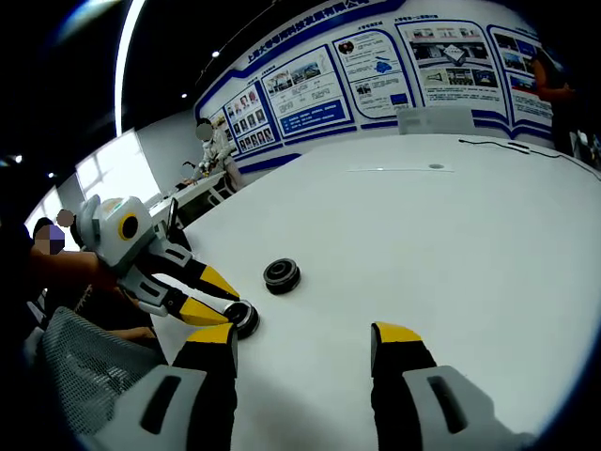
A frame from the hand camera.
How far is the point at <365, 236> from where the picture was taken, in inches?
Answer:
10.2 in.
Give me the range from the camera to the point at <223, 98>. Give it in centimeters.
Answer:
269.8 cm.
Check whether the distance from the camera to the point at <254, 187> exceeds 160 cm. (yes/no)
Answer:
No.
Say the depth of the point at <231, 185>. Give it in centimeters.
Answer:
215.2 cm.
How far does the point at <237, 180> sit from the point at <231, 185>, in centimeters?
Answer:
9.0 cm.
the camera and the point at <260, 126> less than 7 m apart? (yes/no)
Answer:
Yes.
